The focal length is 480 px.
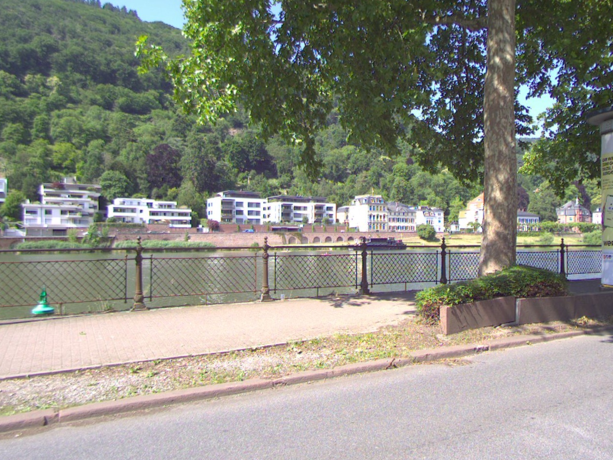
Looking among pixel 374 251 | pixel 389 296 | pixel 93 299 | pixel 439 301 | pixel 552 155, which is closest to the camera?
pixel 439 301

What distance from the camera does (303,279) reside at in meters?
10.6

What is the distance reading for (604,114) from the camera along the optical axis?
1107 cm

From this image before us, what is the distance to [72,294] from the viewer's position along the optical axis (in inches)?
336

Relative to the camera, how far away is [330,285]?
11050mm

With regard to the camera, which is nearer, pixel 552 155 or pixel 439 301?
pixel 439 301

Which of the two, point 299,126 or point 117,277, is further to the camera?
point 299,126

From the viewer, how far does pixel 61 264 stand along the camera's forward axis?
850 centimetres

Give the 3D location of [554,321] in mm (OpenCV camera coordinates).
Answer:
(4181, 1480, 7873)

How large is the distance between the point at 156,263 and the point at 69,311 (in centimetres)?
159

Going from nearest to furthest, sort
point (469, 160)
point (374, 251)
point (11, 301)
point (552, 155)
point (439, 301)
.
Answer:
point (439, 301), point (11, 301), point (374, 251), point (469, 160), point (552, 155)

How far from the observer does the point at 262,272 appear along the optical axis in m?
10.1

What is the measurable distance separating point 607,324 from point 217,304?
696 centimetres

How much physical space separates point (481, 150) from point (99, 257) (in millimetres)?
7258

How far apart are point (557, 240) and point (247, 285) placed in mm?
10313

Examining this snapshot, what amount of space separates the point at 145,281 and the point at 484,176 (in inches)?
262

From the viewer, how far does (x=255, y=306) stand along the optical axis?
9.16m

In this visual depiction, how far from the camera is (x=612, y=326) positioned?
25.9 feet

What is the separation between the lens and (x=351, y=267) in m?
11.2

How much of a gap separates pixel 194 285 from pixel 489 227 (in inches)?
226

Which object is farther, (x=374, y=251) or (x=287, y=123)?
(x=374, y=251)

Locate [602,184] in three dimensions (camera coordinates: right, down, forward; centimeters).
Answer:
(695, -102, 1087)

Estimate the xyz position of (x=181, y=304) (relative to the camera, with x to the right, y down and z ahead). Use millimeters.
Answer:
(-2337, 1346, 9234)
